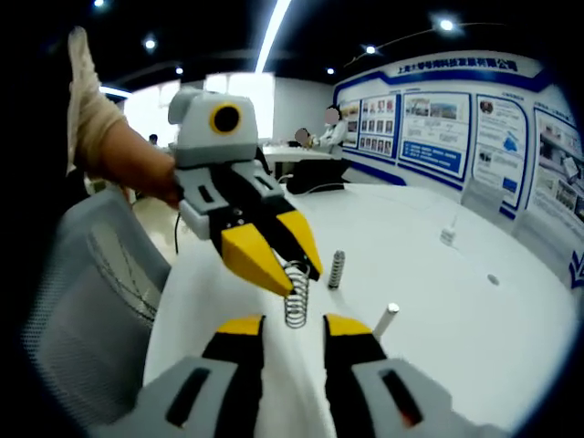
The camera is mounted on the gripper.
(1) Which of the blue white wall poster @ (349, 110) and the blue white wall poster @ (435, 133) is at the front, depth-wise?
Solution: Going with the blue white wall poster @ (435, 133).
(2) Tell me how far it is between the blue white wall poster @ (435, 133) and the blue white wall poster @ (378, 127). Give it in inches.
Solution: Roughly 48.9 inches.
